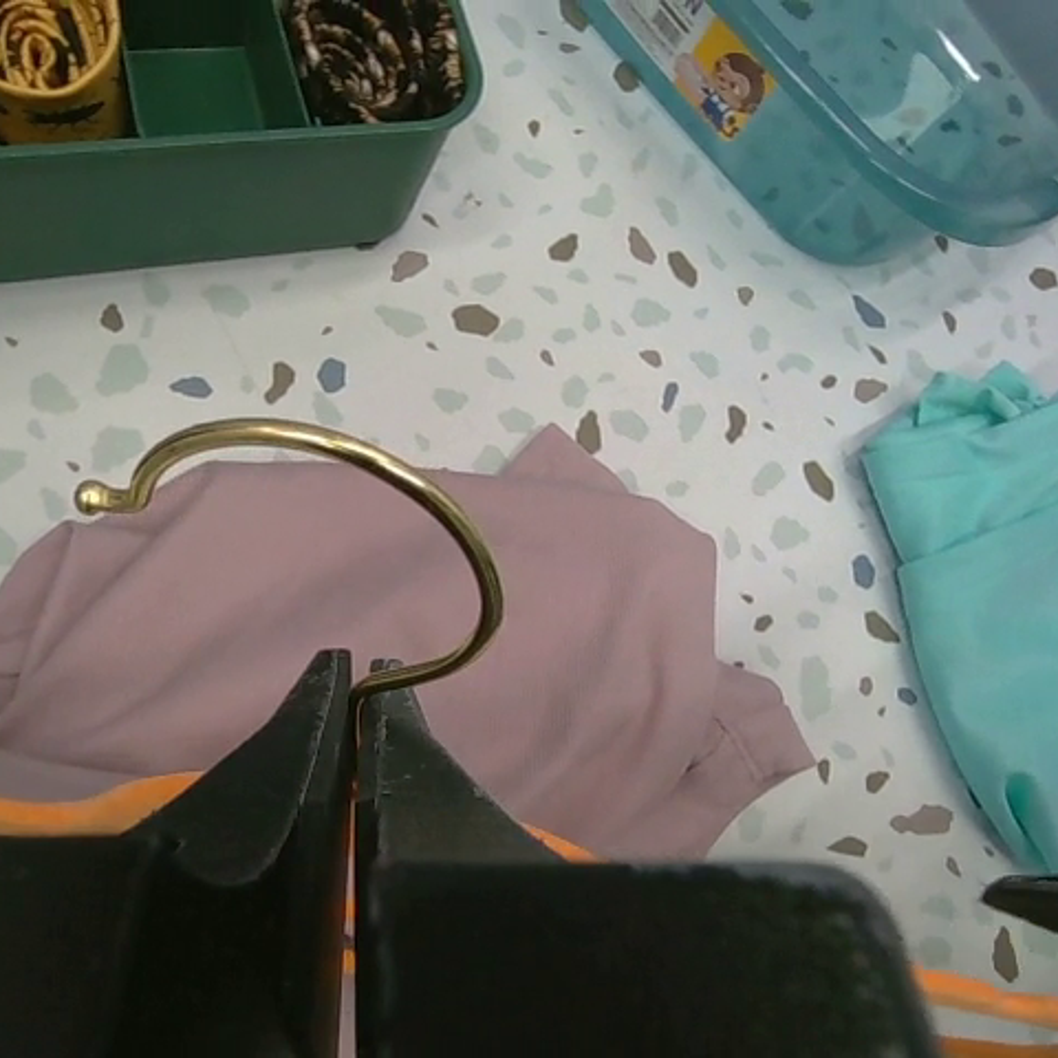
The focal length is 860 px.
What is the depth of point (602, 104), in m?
0.43
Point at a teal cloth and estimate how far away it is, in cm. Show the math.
Position in the image: (984, 479)
Opposite edges: (980, 380), (980, 807)
Size in pixels = 807 - 380 = 427 px
Physical size ≈ 18.9 cm
Depth = focal length * physical size / size in pixels = 860 * 18.9 / 427 = 38.1 cm
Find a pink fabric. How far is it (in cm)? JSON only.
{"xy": [142, 638], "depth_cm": 28.4}
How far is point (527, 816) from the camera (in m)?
0.30
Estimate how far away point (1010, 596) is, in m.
0.37
